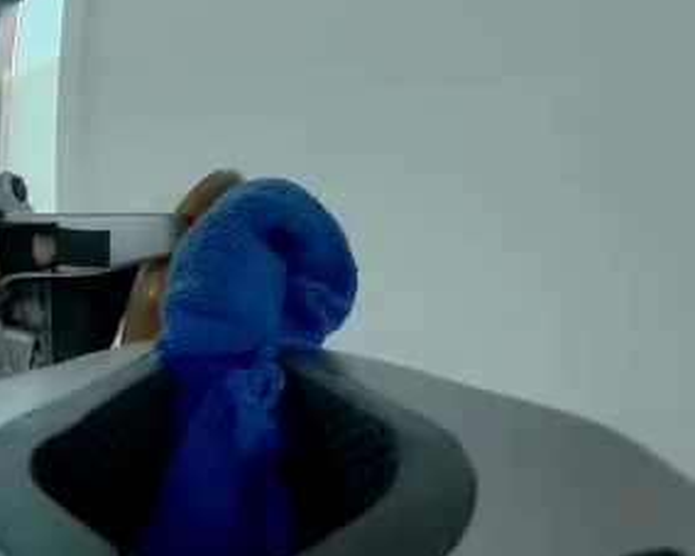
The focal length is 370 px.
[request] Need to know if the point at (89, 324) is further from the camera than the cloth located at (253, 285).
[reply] yes
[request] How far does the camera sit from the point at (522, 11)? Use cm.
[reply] In camera coordinates, the point at (522, 11) has a depth of 52 centimeters.
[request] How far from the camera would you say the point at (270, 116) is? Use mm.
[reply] The distance from the camera to the point at (270, 116) is 606 millimeters.
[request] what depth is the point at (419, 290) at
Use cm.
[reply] Seen from the camera, the point at (419, 290) lies at a depth of 63 centimeters.
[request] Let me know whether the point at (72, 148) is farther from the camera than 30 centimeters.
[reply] yes
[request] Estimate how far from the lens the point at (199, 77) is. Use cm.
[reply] In camera coordinates, the point at (199, 77) has a depth of 61 centimeters.
